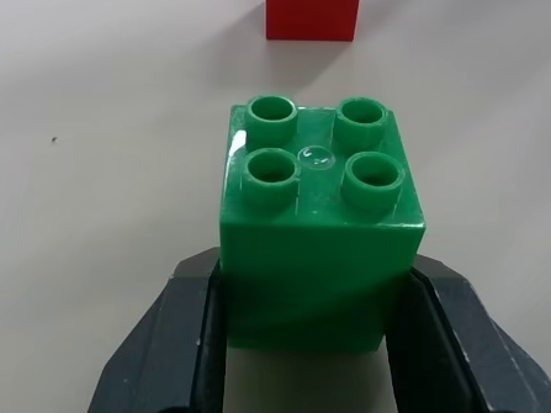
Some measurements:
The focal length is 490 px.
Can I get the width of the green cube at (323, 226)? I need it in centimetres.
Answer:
3.1
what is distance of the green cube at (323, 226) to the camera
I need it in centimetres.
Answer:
7.6
